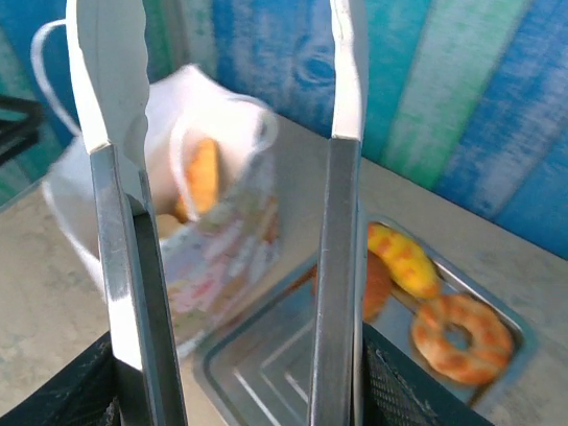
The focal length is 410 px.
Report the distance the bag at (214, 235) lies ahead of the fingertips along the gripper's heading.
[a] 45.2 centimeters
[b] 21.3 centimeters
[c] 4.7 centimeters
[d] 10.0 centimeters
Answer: b
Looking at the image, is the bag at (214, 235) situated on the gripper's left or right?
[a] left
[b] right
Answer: a
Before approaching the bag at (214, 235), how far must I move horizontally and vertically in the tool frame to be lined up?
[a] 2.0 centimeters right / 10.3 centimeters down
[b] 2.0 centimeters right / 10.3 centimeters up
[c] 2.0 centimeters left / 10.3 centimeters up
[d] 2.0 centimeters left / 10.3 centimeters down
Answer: d
